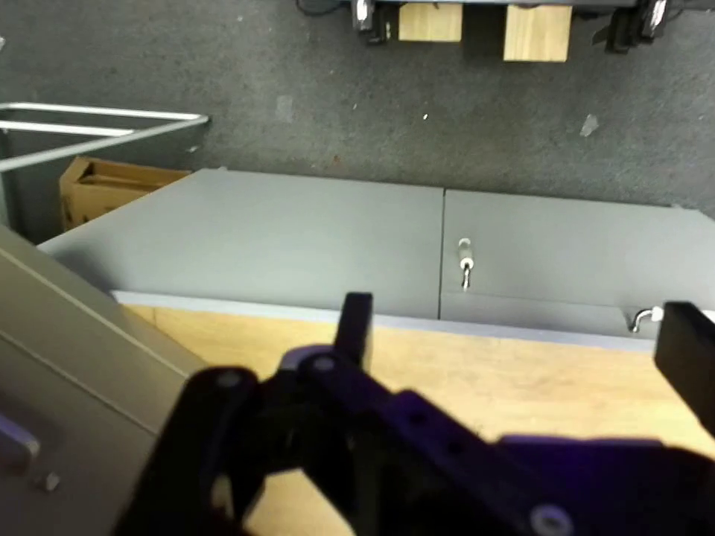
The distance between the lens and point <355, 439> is 0.09 m.
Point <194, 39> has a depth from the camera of 1.47 m.
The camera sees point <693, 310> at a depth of 0.14 m.
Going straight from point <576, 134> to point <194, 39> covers 1.03 m.
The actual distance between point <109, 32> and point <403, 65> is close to 0.78 m.
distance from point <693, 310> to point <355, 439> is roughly 0.11 m
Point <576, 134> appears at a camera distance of 1.39 m.
